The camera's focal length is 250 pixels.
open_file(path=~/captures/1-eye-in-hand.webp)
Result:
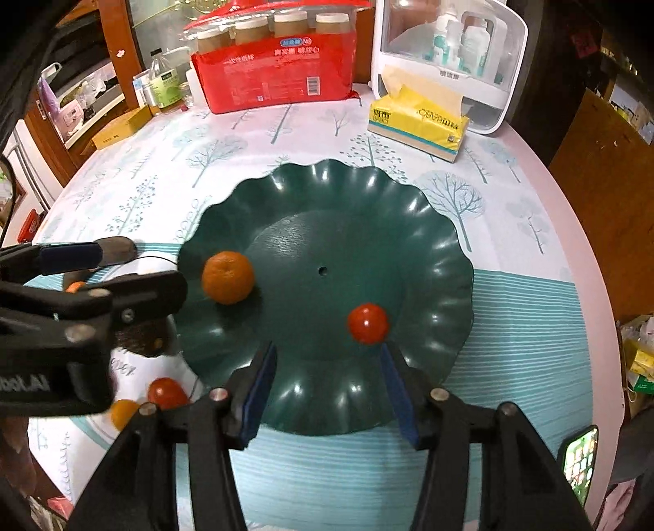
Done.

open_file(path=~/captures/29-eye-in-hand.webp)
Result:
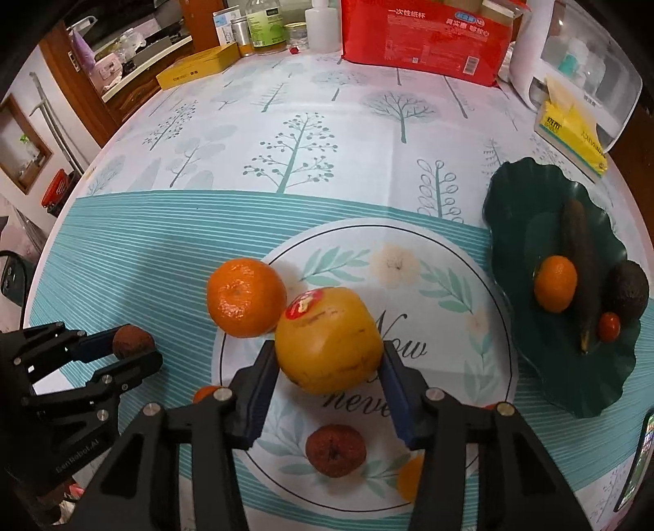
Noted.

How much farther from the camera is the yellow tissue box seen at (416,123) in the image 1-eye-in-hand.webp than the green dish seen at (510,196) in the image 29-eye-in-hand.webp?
10.8 centimeters
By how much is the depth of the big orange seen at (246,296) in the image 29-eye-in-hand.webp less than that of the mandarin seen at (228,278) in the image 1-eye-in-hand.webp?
4.4 centimeters
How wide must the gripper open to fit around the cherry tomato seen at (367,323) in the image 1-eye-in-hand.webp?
2.6 centimeters
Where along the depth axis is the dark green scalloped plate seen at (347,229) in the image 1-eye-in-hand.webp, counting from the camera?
21.8 centimeters
